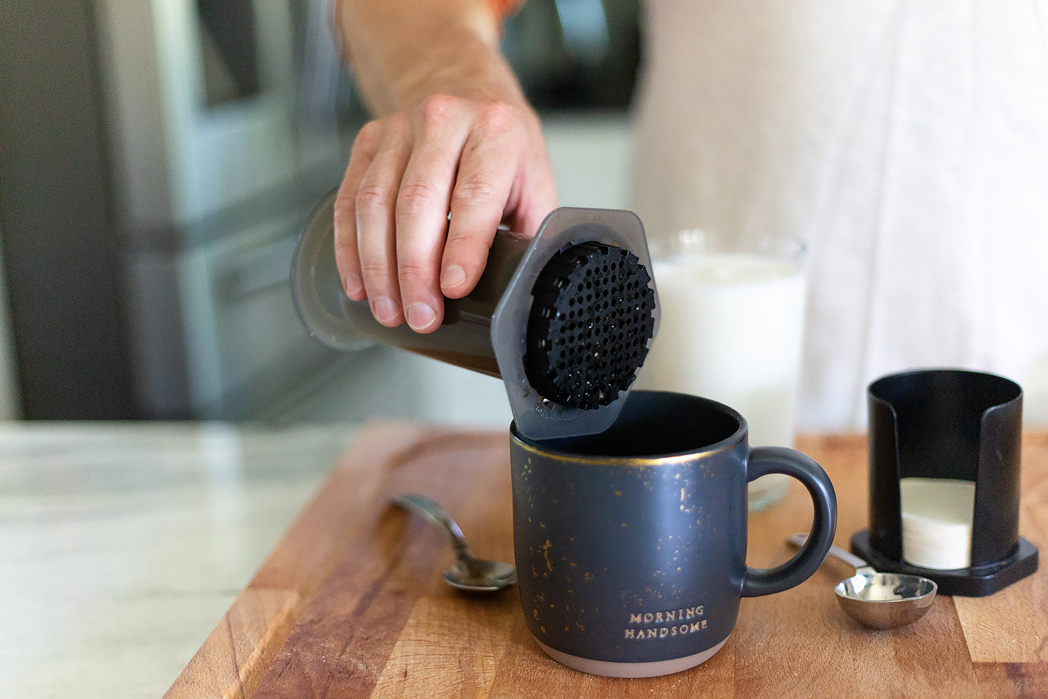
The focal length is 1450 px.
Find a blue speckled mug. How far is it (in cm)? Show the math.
Position in the image: (649, 535)
Edge pixels: (523, 604), (800, 454)
Size in the image = sqrt((800 - 523)**2 + (604 - 454)**2) = 315 px
Actual size ~ 12.3 cm
Depth = focal length * actual size / size in the image = 1450 * 12.3 / 315 = 56.6 cm
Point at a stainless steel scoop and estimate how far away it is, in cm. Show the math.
Position in the image: (878, 592)
Edge pixels: (787, 539), (924, 612)
Size in the image = sqrt((924 - 787)**2 + (612 - 539)**2) = 155 px
Actual size ~ 6.6 cm
Depth = focal length * actual size / size in the image = 1450 * 6.6 / 155 = 61.7 cm
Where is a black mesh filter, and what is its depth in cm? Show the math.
Position in the image: (589, 324)
Edge pixels: (568, 403), (608, 247)
Size in the image = sqrt((608 - 568)**2 + (403 - 247)**2) = 161 px
Actual size ~ 6.4 cm
Depth = focal length * actual size / size in the image = 1450 * 6.4 / 161 = 57.6 cm
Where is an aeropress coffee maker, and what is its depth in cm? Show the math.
Position in the image: (518, 314)
Edge pixels: (291, 289), (656, 329)
Size in the image = sqrt((656 - 291)**2 + (329 - 289)**2) = 367 px
Actual size ~ 14.6 cm
Depth = focal length * actual size / size in the image = 1450 * 14.6 / 367 = 57.7 cm
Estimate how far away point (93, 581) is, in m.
0.725
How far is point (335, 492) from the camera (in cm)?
79.3
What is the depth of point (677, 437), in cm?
63.0
